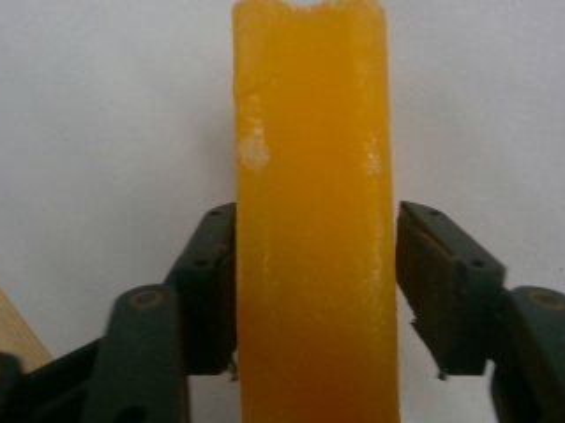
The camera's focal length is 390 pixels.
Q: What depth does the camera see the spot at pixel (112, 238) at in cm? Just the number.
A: 13.5
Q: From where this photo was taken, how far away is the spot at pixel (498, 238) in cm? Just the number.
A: 13.3
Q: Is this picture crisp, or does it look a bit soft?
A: A bit soft and blurry
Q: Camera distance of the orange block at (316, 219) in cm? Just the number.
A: 7.0
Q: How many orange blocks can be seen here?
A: Just one
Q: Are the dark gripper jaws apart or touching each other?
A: Apart
